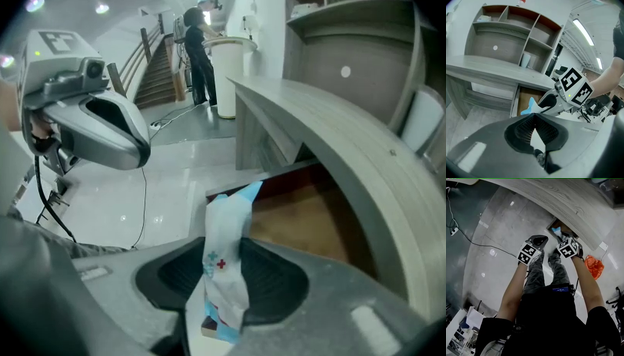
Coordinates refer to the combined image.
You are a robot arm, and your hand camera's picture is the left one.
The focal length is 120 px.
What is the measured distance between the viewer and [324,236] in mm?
119

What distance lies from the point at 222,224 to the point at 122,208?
3.581 feet

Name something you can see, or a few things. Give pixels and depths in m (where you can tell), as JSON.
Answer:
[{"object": "grey desk", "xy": [347, 144]}, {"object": "open desk drawer", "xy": [306, 212], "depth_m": 0.148}]

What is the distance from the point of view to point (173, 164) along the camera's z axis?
3.366 ft

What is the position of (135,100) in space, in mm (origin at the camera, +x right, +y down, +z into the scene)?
(-2180, -1947, 2214)

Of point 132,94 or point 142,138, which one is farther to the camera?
point 132,94

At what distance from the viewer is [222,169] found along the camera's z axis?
103.9 cm

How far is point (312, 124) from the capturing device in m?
0.068

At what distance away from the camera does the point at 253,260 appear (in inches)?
2.91

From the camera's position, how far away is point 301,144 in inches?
4.92

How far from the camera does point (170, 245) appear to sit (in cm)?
7.0

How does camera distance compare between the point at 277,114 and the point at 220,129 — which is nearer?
the point at 277,114

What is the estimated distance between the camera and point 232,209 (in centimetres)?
9.7

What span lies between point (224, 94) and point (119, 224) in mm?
1477

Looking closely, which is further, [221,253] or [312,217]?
[312,217]

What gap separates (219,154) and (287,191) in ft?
2.885

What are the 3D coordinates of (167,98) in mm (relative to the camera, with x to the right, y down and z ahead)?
(-1215, -1743, 2130)

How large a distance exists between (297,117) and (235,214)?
9.3cm
